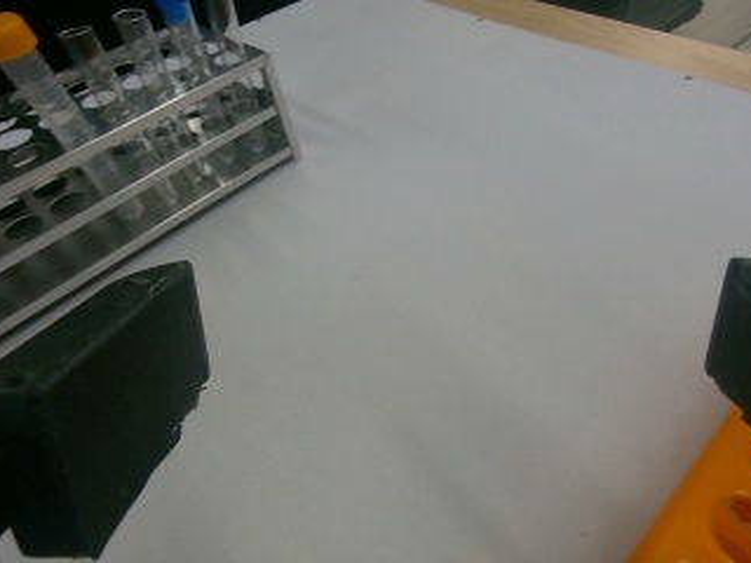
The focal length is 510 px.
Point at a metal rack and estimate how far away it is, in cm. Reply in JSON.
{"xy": [26, 231], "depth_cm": 25.7}
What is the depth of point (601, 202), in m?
0.29
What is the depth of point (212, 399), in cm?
22.9
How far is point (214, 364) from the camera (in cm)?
24.1
